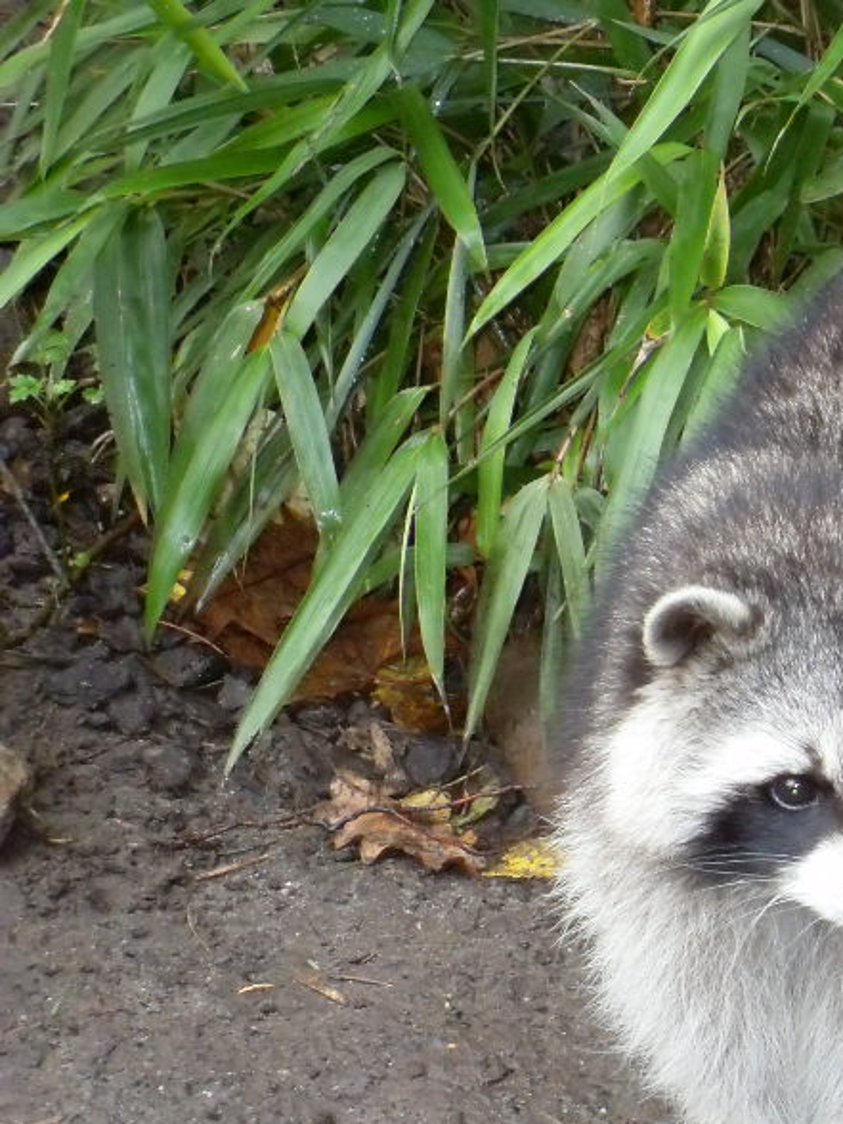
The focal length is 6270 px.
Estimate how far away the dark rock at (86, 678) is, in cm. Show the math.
Endpoints: (49, 680), (133, 679)
Physical size ≈ 3.5 cm
Size in the image = √((133 − 49)² + (680 − 679)²) = 84 px
Distance from the camera = focal length × physical size ÷ size in the image = 6270 × 3.5 ÷ 84 = 261.2 cm
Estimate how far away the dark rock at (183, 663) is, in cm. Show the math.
Endpoints: (151, 667), (224, 667)
Physical size ≈ 3.0 cm
Size in the image = 224 − 151 = 73 px
Distance from the camera = focal length × physical size ÷ size in the image = 6270 × 3.0 ÷ 73 = 257.7 cm
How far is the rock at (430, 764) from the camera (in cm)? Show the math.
Endpoints: (398, 760), (461, 760)
Physical size ≈ 2.6 cm
Size in the image = 461 − 398 = 63 px
Distance from the camera = focal length × physical size ÷ size in the image = 6270 × 2.6 ÷ 63 = 258.8 cm
